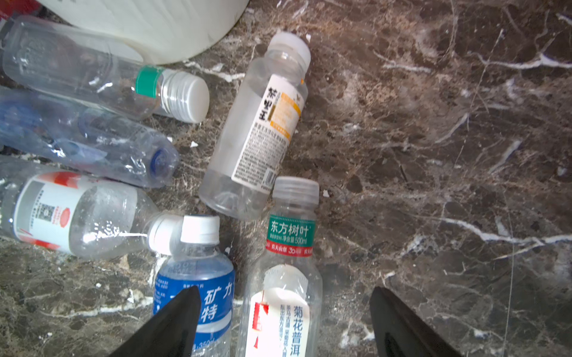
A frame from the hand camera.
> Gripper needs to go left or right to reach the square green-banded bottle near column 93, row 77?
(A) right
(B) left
B
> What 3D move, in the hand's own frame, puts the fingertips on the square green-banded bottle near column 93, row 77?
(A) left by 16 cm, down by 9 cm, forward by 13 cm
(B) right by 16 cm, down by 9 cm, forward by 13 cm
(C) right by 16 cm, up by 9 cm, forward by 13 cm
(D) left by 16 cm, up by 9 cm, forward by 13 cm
D
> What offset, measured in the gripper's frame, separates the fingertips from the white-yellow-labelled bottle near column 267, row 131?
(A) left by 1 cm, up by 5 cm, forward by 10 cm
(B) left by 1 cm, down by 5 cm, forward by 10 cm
A
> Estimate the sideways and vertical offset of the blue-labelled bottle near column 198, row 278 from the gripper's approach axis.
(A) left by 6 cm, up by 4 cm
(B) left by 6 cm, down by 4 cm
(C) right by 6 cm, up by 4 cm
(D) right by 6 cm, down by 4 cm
B
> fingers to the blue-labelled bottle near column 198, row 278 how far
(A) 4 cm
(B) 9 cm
B
